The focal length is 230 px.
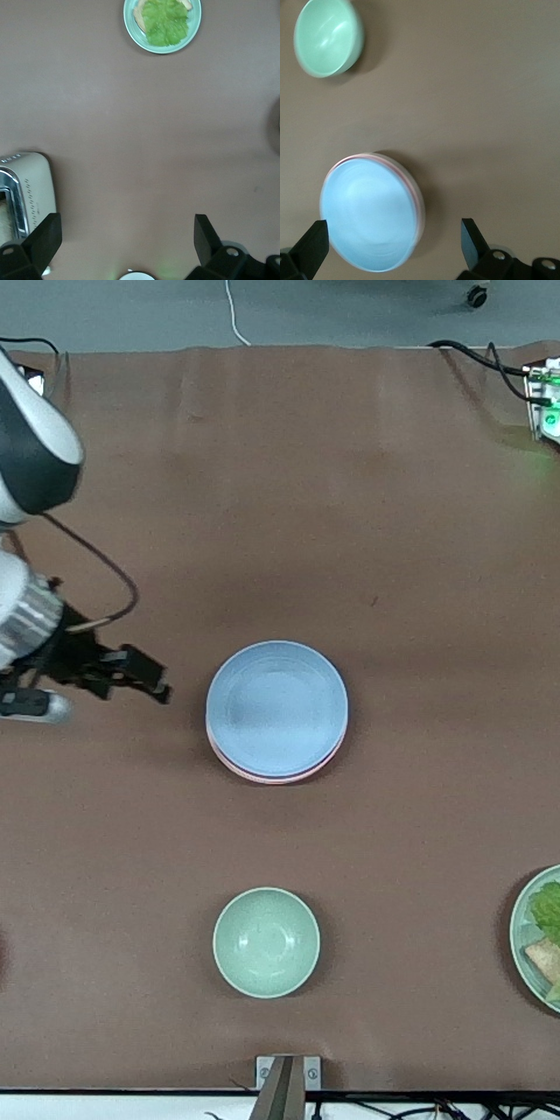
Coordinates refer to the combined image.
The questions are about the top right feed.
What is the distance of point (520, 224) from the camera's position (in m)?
0.335

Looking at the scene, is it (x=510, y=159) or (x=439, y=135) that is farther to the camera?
(x=439, y=135)

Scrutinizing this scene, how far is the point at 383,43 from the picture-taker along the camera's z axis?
39.0 centimetres

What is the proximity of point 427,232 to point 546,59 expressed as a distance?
1.062ft

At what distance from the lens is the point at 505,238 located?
0.343 m

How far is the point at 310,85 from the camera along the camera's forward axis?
0.453 metres

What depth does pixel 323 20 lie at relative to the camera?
397mm

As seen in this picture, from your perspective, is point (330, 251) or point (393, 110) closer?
point (393, 110)

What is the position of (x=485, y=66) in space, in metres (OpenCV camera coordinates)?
(0.095, -0.108, 0.336)

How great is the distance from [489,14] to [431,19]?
0.088 meters

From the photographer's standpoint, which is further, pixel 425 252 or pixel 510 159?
pixel 425 252

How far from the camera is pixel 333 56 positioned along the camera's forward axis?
39.8 centimetres

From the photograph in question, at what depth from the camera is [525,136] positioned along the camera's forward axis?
12.78 inches

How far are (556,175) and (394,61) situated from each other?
0.990 ft

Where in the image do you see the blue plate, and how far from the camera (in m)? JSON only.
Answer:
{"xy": [368, 219], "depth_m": 0.397}

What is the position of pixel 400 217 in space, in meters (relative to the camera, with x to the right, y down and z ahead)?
(-0.032, 0.126, 0.367)

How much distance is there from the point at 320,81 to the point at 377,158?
0.211m

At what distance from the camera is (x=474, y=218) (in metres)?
0.359
